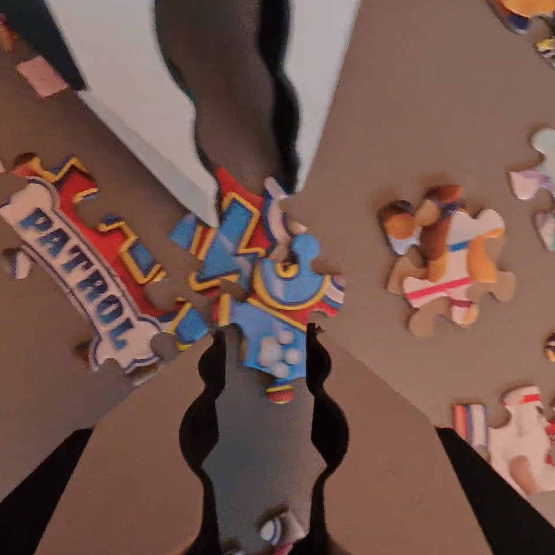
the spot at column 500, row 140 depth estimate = 194 mm
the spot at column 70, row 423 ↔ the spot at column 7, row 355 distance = 32 mm
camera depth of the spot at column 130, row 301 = 165 mm
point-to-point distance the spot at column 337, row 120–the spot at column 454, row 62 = 50 mm
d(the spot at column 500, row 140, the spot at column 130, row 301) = 150 mm
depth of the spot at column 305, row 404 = 163 mm
